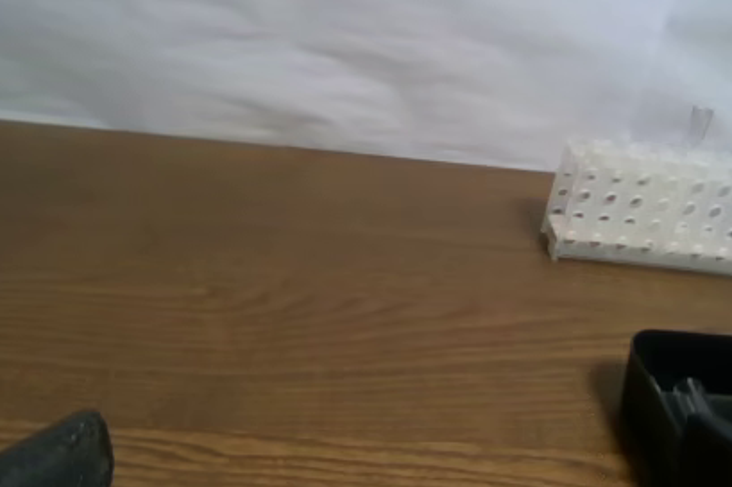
### Find the left/right offset of the perforated white block @ (661, 206) relative to the tips of the gripper.
A: left by 209 mm
B: right by 209 mm
B

### How far ahead of your fingertips is the perforated white block @ (661, 206), counting only the way the gripper faces?
A: 363 mm
B: 1405 mm
C: 714 mm
D: 184 mm
A

